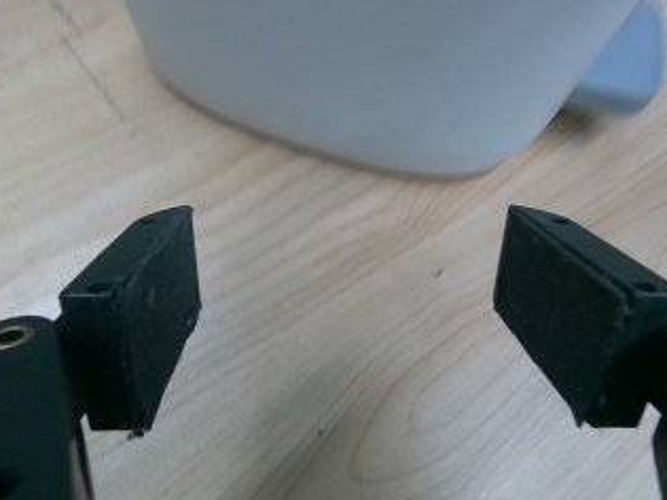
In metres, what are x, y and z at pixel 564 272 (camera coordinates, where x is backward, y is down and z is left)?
(-0.086, 0.004, -0.042)

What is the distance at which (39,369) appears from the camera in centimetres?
6.2

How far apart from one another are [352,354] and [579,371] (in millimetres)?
76

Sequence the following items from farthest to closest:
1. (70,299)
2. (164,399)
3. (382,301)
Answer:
1. (382,301)
2. (164,399)
3. (70,299)

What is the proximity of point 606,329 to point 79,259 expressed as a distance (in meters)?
0.153

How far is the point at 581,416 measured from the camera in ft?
0.267

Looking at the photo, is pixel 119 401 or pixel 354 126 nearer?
pixel 119 401

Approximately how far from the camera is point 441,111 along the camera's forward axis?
0.498 feet

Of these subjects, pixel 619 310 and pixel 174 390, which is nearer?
pixel 619 310

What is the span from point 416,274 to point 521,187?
0.202 feet

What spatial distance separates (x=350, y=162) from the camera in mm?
182

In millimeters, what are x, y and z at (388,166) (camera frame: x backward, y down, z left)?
(-178, -32, -21)

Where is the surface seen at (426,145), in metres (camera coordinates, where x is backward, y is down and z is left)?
(-0.166, -0.038, -0.033)

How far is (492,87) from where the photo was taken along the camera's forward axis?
143 mm

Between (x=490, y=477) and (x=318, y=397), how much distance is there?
5.4 centimetres

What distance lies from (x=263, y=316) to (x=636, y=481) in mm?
120

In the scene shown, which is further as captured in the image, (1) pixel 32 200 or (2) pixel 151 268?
(1) pixel 32 200

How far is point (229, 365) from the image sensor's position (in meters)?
0.141

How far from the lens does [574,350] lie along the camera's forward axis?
83 mm

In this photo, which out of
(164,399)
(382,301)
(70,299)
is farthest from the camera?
(382,301)

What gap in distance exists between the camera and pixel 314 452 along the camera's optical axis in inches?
5.18

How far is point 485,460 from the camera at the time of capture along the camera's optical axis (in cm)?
13.4

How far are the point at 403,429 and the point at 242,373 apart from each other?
51 millimetres
